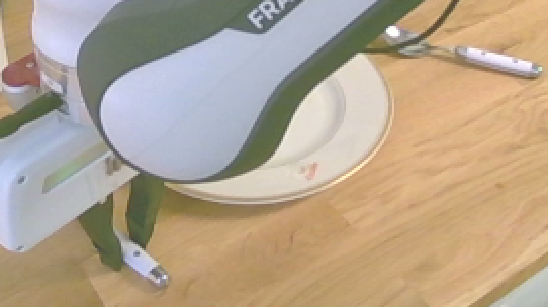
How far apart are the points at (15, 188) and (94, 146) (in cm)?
5.9
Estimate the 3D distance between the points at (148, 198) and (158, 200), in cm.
1.4
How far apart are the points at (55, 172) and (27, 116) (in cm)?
4.5
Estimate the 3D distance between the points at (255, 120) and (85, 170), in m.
0.212
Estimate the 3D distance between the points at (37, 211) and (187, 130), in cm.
20.0
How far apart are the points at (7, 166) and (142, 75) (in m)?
0.174
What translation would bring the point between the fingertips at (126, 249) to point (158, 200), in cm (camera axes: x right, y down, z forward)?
2.8, -4.2, -1.9
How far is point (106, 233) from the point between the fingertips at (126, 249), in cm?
5.9
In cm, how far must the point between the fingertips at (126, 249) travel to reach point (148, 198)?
5.9
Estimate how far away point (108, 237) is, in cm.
57.6
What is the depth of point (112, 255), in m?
0.591
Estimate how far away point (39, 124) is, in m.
0.480
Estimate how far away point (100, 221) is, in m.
0.559
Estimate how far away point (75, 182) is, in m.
0.508
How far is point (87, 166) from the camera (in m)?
0.510
